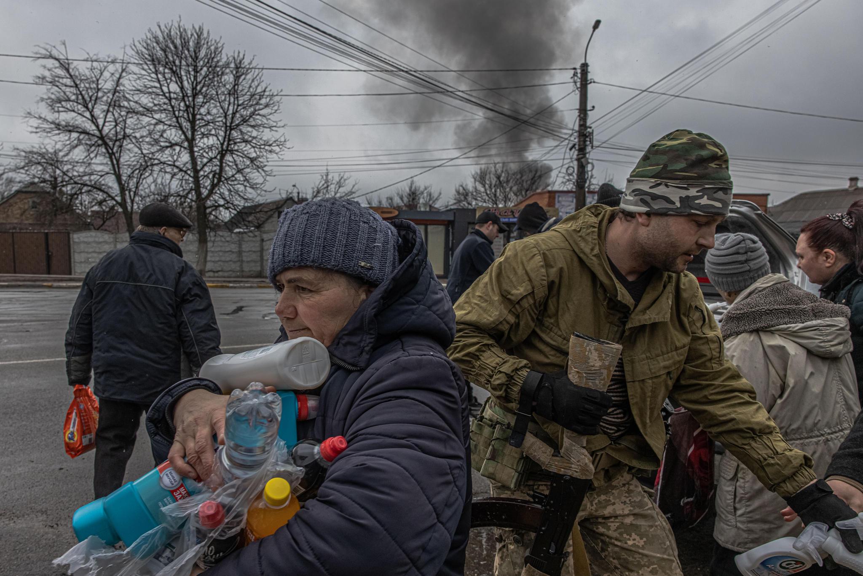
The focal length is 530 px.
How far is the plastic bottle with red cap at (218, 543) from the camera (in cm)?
92.4
